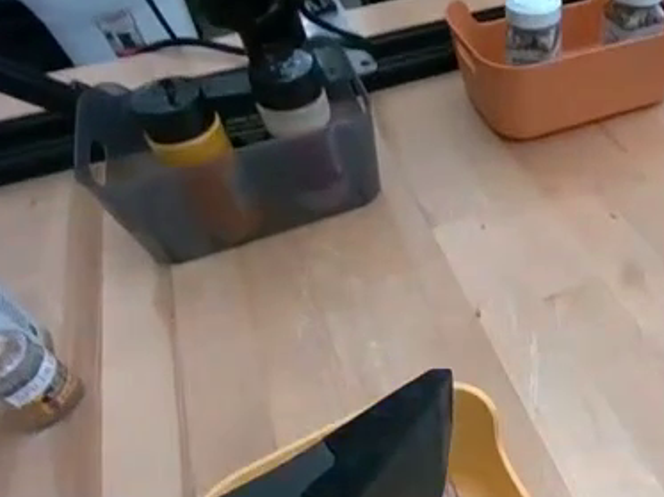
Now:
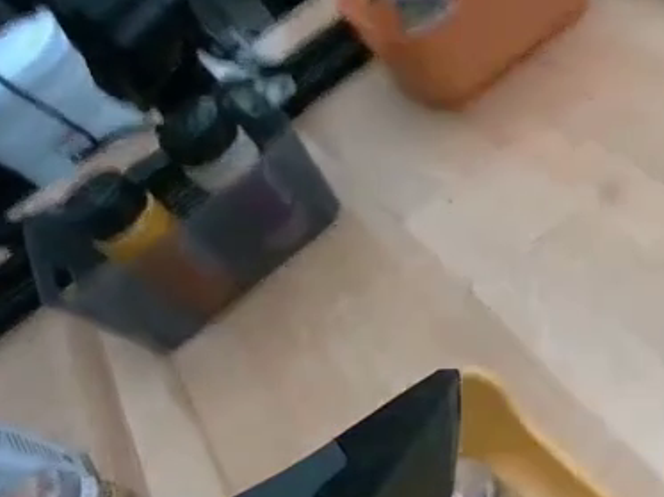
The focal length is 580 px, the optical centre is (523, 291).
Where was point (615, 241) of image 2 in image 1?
[622, 319]
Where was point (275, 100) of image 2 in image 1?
[357, 73]
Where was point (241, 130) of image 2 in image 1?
[323, 91]
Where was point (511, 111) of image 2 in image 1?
[566, 167]
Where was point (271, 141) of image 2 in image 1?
[343, 111]
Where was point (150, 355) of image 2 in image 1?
[149, 260]
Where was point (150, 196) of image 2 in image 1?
[217, 117]
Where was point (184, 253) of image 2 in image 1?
[225, 180]
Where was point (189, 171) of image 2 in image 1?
[261, 109]
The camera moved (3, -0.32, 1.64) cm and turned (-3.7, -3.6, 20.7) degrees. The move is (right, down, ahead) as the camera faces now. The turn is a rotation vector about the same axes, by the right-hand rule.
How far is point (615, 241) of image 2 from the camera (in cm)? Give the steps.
Match in image 1: (622, 319)
Lens distortion: small
Without the rotation = (622, 319) rotated by (3.7, 3.6, -20.7) degrees = (656, 239)
Shift in x = 656 - 615 = 41 px
Pixels from centre = 656 - 523 = 133 px
Depth = (focal length * move right - pixels from centre * move ahead) / shift = (580 * 3 - 133 * 1.64) / 41 = (1740 - 218.12) / 41 = 1521.88 / 41 = 37.1 cm
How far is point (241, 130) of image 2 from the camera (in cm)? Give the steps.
Match in image 1: (323, 91)
Lens distortion: small
Without the rotation = (323, 91) rotated by (3.7, 3.6, -20.7) degrees = (295, 132)
Shift in x = 295 - 241 = 54 px
Pixels from centre = 295 - 523 = -228 px
Depth = (focal length * move right - pixels from centre * move ahead) / shift = (580 * 3 - (-228) * 1.64) / 54 = (1740 - (-373.92)) / 54 = 2113.92 / 54 = 39.1 cm
